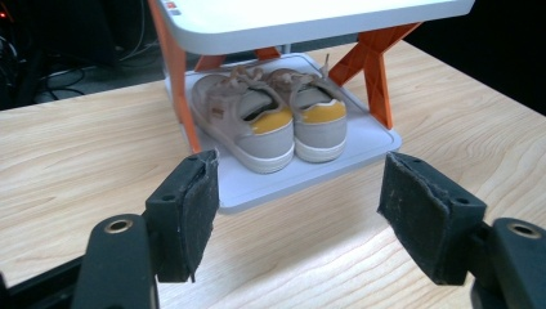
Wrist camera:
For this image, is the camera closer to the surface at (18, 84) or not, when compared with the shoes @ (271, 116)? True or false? False.
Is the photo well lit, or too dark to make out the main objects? Well lit, with a dark background
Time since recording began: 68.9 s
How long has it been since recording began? It has been 68.9 seconds since recording began.
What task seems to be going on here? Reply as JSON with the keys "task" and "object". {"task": "picking up or placing shoes on a small rack", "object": "pair of sneakers"}
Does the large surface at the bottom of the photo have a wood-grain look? Yes, it does.
